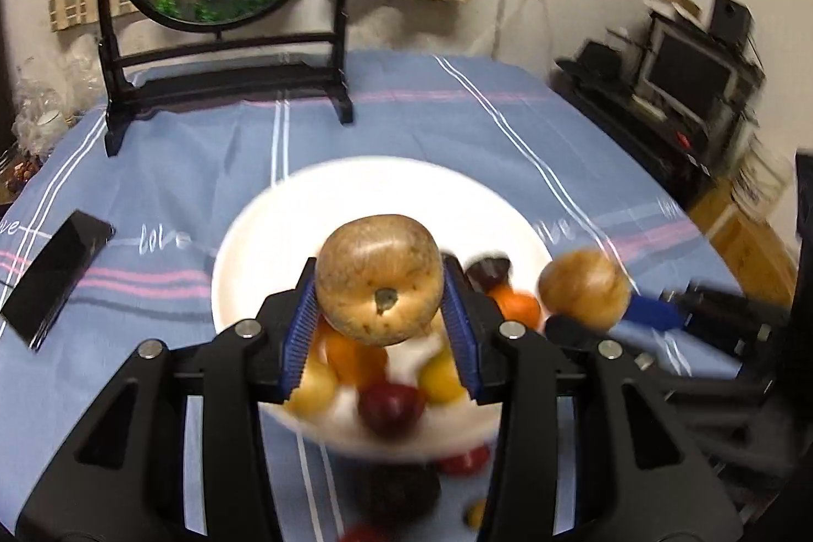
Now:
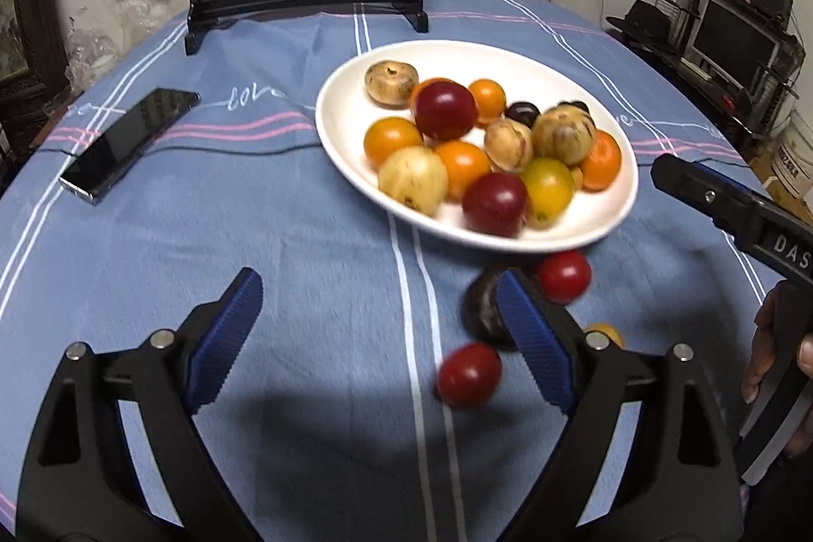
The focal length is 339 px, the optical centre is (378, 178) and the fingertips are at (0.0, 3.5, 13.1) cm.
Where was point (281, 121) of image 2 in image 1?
[185, 280]
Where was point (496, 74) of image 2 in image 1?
[417, 196]
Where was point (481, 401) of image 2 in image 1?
out of view
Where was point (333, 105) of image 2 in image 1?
[231, 273]
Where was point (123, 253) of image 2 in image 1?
[67, 411]
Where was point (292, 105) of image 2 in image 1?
[196, 257]
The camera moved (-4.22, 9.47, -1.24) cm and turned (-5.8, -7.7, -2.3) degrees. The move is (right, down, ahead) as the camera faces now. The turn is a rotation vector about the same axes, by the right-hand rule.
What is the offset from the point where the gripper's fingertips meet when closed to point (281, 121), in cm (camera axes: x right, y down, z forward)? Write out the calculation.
In image 1: (185, 280)
Lens distortion: too large to triangulate
Depth ≈ 25.8 cm
Right of the camera ≈ -7.7 cm
Down from the camera ≈ -4.6 cm
Offset = (right, down, depth) - fingertips = (-7.7, -4.6, 25.8) - (0.0, 3.5, 13.1) = (-7.7, -8.1, 12.7) cm
Would the fingertips close on that exact spot? no
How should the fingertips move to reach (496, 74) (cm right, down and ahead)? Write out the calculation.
In image 1: (417, 196)
Lens distortion: too large to triangulate
Depth ≈ 32.3 cm
Right of the camera ≈ 12.2 cm
Down from the camera ≈ -10.8 cm
Offset = (right, down, depth) - fingertips = (12.2, -10.8, 32.3) - (0.0, 3.5, 13.1) = (12.2, -14.3, 19.2) cm
Would the fingertips close on that exact spot? no
